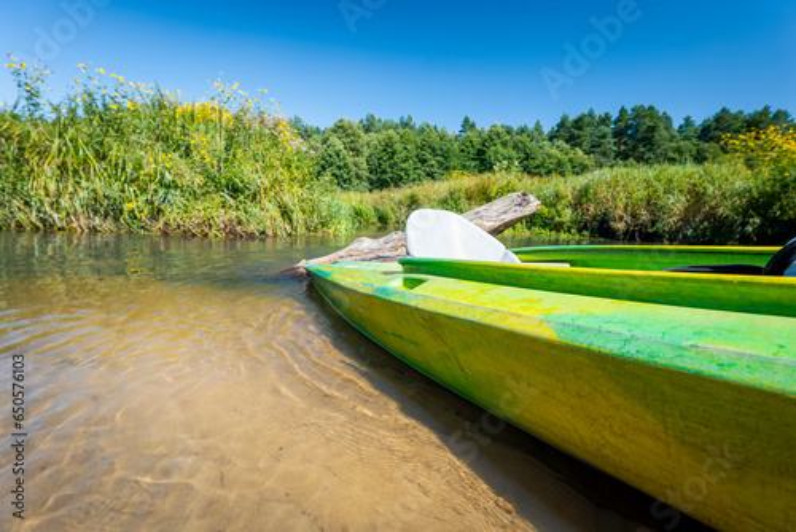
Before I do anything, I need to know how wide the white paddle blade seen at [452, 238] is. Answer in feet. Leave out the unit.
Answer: 0.5
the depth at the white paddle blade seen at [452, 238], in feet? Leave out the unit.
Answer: 4.9
